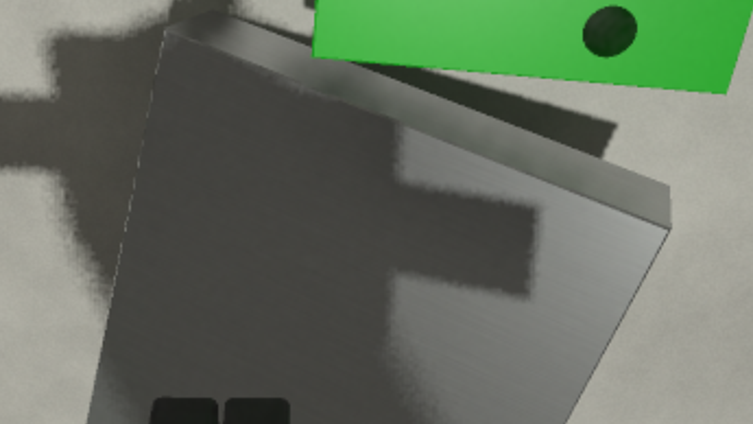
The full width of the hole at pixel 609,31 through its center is 0.4in.
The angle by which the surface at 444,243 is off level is 17 degrees.
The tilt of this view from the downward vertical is 28 degrees.
